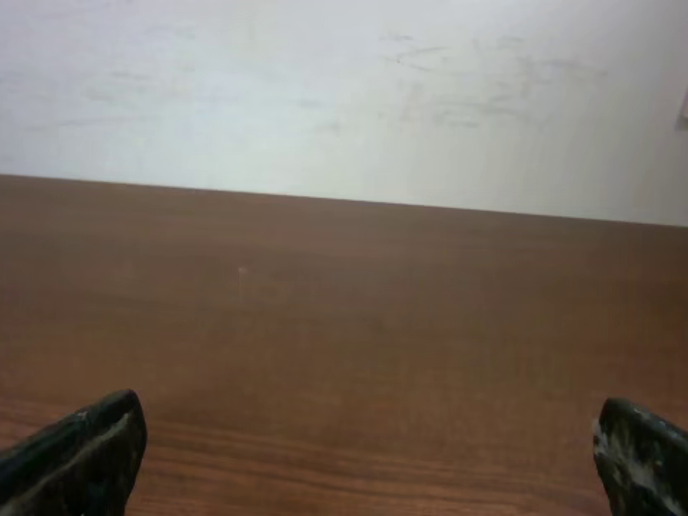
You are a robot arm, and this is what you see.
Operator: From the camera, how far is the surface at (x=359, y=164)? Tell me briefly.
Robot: Its depth is about 609 mm.
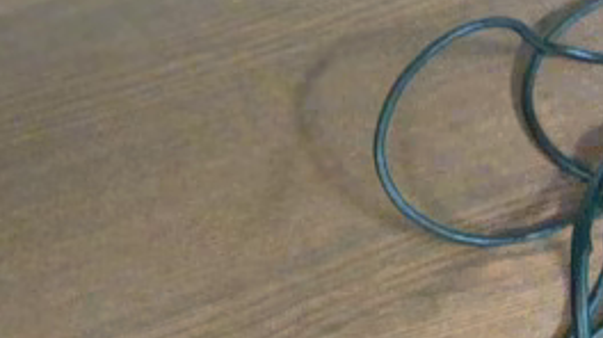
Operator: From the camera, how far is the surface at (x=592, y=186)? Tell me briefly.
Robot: Its depth is about 434 mm.
